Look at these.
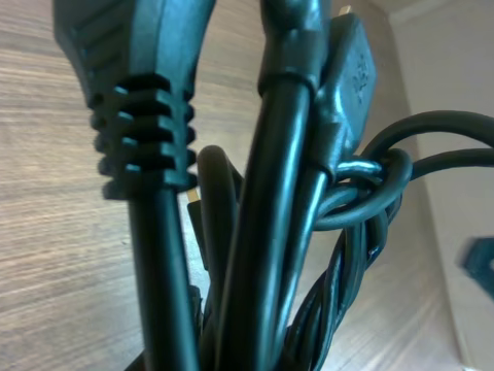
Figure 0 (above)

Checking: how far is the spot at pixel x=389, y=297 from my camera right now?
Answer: Approximately 0.552 m
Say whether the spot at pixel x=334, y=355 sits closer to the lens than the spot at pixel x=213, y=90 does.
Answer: No
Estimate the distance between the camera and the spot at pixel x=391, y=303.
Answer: Approximately 0.554 m
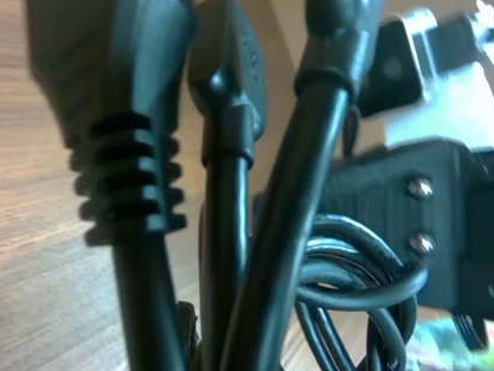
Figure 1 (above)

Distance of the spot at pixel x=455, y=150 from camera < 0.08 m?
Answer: No
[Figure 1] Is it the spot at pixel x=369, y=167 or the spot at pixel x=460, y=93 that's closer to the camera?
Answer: The spot at pixel x=369, y=167
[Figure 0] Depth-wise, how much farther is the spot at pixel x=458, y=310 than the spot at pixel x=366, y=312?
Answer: Approximately 0.257 m
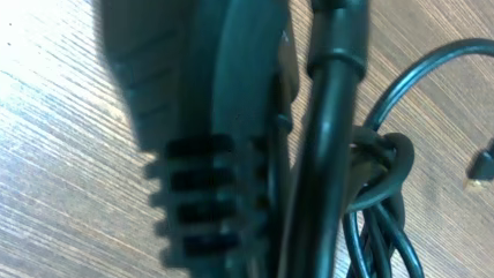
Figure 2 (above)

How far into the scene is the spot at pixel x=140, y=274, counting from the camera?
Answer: Approximately 0.215 m
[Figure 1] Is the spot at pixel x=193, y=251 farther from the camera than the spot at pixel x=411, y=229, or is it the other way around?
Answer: The spot at pixel x=193, y=251
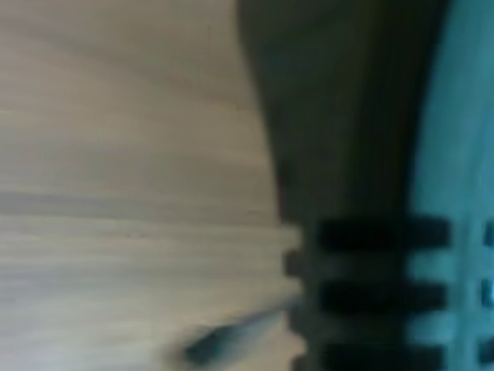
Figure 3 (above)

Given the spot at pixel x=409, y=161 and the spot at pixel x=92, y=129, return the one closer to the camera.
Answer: The spot at pixel x=409, y=161
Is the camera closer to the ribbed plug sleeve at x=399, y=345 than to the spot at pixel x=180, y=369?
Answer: Yes
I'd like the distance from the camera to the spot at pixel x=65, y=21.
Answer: Approximately 0.514 m
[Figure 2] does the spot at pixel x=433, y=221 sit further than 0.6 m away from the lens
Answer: No
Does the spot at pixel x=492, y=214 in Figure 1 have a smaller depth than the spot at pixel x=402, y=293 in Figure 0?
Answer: Yes
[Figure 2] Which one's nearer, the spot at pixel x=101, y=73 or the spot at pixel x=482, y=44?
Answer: The spot at pixel x=101, y=73
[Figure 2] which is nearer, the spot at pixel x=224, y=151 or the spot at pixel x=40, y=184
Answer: The spot at pixel x=224, y=151
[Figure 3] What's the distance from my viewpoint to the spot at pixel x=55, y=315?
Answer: Approximately 0.408 m
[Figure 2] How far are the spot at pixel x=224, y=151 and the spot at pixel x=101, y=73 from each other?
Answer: Approximately 0.178 m
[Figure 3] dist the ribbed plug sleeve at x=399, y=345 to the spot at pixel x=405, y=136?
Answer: Approximately 0.016 m
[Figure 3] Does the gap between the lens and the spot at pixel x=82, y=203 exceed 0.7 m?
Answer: No
